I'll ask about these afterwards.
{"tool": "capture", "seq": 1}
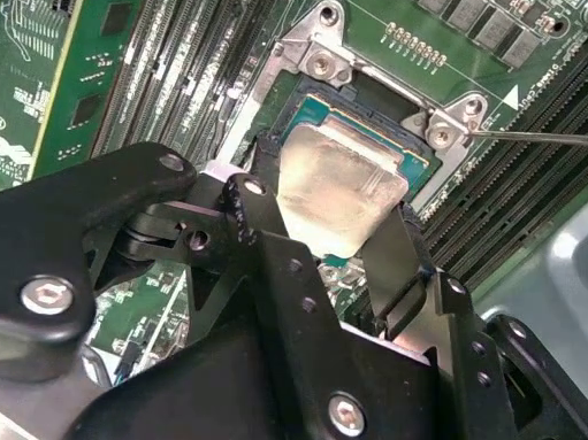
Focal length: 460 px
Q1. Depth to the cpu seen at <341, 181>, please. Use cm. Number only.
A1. 14

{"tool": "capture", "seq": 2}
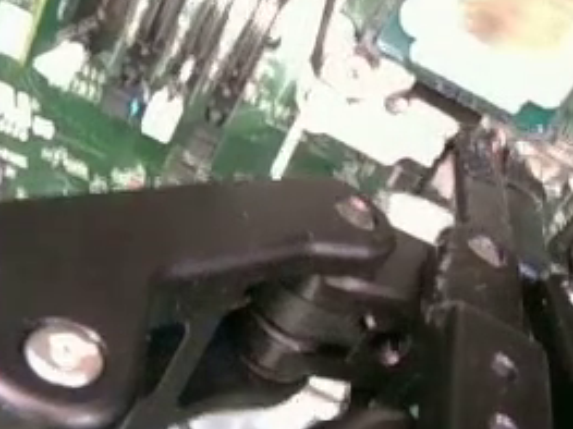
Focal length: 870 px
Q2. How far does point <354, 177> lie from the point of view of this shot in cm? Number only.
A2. 22

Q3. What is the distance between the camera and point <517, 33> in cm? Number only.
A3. 19

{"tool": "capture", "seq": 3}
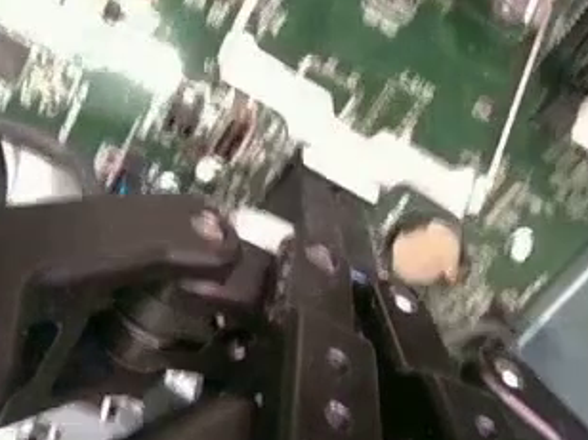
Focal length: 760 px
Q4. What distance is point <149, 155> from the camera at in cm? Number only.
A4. 20

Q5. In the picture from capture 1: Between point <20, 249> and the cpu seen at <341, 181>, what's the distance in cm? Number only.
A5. 10

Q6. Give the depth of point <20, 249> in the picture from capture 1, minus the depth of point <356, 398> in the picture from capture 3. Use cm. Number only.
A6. -2

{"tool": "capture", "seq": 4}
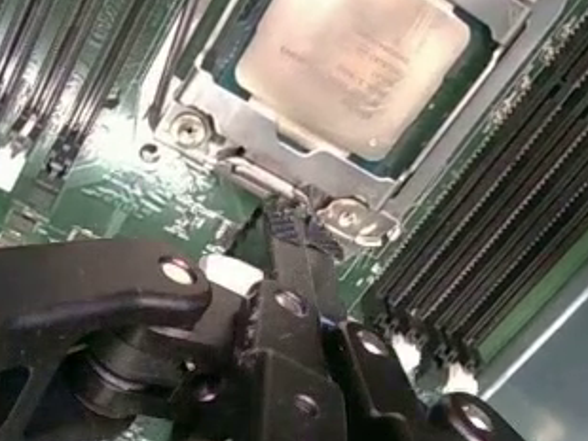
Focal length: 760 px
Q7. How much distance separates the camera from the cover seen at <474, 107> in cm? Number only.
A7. 19

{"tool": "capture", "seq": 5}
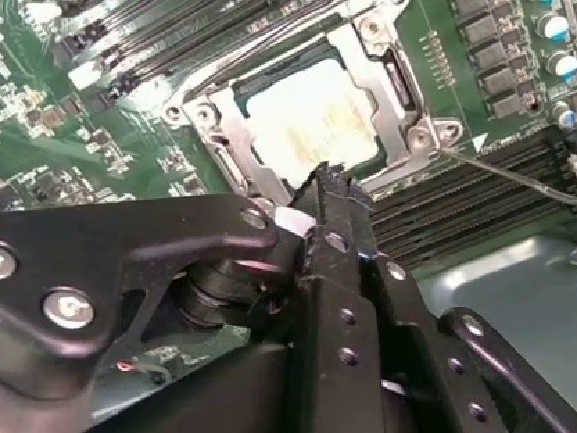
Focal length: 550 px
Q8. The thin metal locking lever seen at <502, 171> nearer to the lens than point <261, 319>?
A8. No

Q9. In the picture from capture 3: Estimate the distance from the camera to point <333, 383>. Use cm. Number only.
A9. 9

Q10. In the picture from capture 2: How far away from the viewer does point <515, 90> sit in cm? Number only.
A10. 19

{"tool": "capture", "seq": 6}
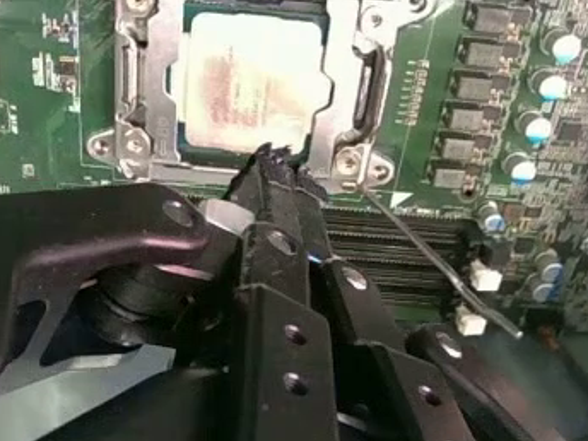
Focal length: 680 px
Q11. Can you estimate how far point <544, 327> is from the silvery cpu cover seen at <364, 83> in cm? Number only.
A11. 13

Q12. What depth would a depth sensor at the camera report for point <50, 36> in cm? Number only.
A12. 20

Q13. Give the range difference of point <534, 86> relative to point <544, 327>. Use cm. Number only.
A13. -6

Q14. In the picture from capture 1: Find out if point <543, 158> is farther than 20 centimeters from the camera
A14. No

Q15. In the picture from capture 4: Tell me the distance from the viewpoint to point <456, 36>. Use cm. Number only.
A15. 18

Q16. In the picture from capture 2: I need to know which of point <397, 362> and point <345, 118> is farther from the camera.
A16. point <345, 118>

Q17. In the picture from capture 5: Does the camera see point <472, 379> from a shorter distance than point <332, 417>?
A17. No

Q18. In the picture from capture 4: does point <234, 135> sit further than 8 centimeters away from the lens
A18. Yes

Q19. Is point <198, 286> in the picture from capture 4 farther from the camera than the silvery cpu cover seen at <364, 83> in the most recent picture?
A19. No

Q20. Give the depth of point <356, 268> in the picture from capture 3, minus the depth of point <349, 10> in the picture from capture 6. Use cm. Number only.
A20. -6

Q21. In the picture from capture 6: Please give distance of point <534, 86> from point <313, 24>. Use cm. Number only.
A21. 7

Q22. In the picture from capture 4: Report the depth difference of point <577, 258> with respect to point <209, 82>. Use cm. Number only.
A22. 3

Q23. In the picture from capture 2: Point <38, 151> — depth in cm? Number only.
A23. 23

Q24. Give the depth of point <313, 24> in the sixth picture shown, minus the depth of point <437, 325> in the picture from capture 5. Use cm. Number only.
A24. 8

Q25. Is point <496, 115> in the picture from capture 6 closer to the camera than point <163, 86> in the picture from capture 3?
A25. No

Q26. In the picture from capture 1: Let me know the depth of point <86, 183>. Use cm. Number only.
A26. 9

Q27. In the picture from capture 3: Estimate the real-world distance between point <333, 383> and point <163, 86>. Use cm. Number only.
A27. 12

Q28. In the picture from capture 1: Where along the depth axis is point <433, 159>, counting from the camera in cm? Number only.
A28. 16

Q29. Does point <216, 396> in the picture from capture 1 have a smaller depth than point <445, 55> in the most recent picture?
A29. Yes

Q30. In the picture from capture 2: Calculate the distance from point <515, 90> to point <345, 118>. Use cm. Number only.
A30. 4

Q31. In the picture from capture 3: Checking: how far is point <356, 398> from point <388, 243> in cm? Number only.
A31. 13

